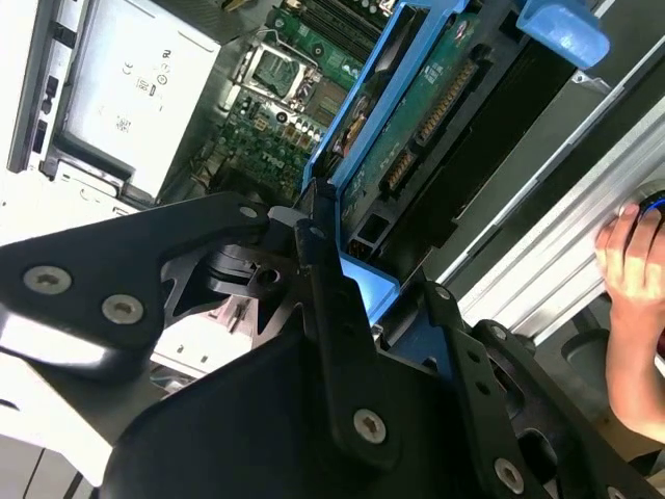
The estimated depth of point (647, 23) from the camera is 0.256 m.
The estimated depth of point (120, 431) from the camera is 0.060 m.
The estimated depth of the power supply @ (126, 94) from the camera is 0.283 m.
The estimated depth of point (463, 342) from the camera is 0.100 m.
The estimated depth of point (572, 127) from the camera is 0.290 m.
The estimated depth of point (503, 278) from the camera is 0.556 m.
